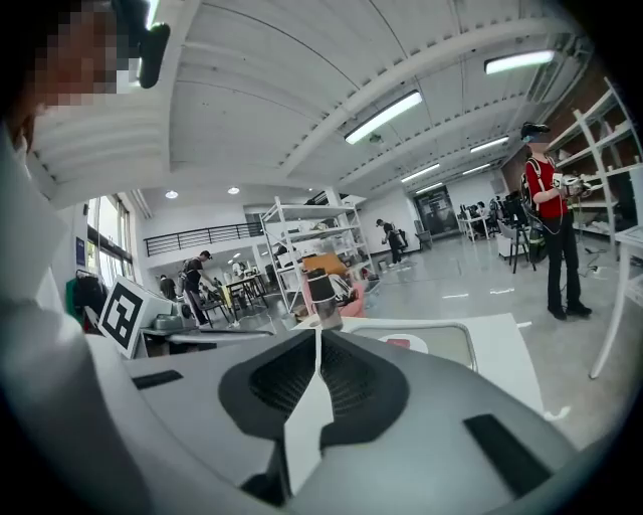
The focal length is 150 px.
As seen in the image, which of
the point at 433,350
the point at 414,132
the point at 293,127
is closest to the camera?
the point at 433,350

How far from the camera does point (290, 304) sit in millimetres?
2434

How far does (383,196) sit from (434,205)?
1.85 m

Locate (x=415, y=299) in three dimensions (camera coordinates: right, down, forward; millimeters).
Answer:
(1425, 688, 2070)

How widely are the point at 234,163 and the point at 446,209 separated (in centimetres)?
612.2

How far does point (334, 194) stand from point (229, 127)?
2.70 m

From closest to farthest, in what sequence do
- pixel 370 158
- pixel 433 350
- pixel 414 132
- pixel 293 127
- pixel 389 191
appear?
pixel 433 350
pixel 293 127
pixel 414 132
pixel 370 158
pixel 389 191

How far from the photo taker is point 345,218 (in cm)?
363.2

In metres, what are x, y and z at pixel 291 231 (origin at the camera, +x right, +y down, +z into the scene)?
(-0.428, -0.316, 2.103)

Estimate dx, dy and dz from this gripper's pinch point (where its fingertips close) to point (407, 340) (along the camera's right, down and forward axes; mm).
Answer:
(232, 175, 234)

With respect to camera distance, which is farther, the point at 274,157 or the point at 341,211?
the point at 341,211

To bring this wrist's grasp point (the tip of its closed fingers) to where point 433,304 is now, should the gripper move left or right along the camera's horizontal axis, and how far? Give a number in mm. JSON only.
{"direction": "right", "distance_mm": 1513}

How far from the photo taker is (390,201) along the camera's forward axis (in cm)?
491.4

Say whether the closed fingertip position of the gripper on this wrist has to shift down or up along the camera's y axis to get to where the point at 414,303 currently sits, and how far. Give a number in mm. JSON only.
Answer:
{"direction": "down", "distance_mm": 662}

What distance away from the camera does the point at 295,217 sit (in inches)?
106.47

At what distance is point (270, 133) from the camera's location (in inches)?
70.55

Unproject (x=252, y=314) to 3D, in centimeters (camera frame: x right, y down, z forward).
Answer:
(-141.9, 122.4, 282.8)

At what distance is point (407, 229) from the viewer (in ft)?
15.55

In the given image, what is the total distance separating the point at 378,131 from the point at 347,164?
1126mm

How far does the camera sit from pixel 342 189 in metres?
4.28

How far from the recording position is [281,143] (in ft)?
6.79

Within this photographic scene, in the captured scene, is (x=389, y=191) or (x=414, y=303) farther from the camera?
(x=389, y=191)

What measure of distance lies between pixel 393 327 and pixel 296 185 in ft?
11.10

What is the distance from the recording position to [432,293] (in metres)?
2.02

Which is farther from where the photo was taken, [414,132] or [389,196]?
[389,196]

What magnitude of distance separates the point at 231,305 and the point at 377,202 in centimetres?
530.9

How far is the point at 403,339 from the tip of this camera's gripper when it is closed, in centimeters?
37.8
